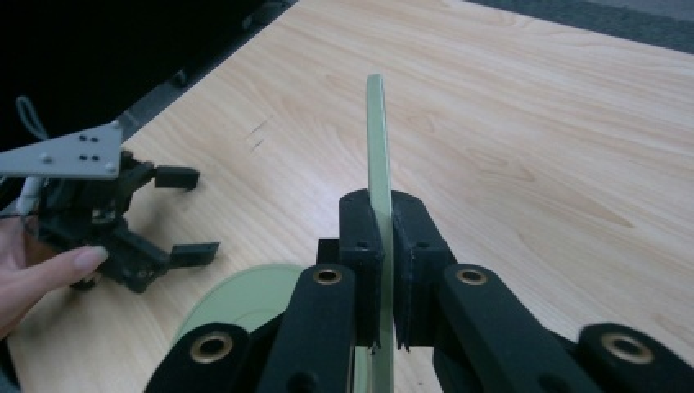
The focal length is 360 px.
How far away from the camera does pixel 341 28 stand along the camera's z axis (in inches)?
18.11

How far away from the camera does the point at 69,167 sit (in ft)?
0.767

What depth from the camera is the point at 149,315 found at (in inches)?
12.20

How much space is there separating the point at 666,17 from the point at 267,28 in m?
1.268

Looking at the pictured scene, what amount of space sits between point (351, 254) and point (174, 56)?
1495 millimetres

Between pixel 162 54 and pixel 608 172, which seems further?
pixel 162 54

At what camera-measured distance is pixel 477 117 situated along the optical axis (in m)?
0.335

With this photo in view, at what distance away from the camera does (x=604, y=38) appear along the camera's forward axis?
347 mm

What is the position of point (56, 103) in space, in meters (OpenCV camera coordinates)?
(-0.889, -0.282, 1.082)

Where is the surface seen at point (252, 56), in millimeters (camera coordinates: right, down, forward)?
(-125, -187, 475)

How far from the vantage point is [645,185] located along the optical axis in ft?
0.869

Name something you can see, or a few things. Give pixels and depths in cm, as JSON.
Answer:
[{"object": "flat plate", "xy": [246, 298], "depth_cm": 28.4}]

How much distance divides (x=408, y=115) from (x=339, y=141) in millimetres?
74

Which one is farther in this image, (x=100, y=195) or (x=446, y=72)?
(x=446, y=72)

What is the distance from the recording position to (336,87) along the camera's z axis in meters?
0.404

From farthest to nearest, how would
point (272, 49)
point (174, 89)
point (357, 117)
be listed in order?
point (174, 89)
point (272, 49)
point (357, 117)

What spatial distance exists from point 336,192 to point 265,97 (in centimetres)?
17.2

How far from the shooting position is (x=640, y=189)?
26.4cm
